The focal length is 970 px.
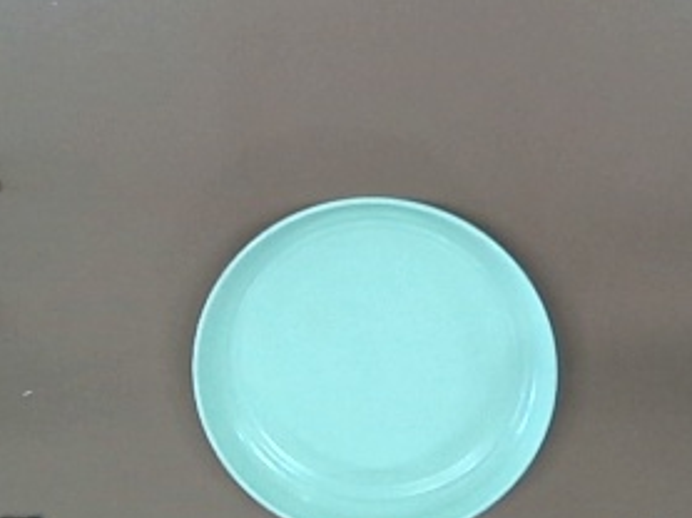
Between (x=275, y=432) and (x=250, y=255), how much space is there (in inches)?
4.31

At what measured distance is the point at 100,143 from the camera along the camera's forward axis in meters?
0.533

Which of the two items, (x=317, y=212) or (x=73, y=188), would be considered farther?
(x=73, y=188)

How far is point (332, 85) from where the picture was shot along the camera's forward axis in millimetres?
514

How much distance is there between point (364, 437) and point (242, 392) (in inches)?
2.91

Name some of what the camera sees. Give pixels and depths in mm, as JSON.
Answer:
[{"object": "green plate", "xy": [374, 369], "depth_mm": 547}]

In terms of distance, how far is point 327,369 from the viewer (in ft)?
1.803

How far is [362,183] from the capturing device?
0.525 m

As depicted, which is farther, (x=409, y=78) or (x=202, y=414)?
(x=202, y=414)

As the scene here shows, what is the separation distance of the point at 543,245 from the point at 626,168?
0.061 meters

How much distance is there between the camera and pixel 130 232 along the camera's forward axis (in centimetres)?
54.4

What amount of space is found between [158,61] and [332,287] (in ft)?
0.508

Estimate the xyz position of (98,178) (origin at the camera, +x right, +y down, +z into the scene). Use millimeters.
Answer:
(-136, -45, 538)

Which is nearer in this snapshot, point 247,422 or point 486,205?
point 486,205

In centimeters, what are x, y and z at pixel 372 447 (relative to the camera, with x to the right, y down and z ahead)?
(1.6, 10.7, 55.9)

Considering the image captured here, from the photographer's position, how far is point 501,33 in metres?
0.499

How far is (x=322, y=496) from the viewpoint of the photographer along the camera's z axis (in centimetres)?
56.4

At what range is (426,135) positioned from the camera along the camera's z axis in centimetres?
51.5
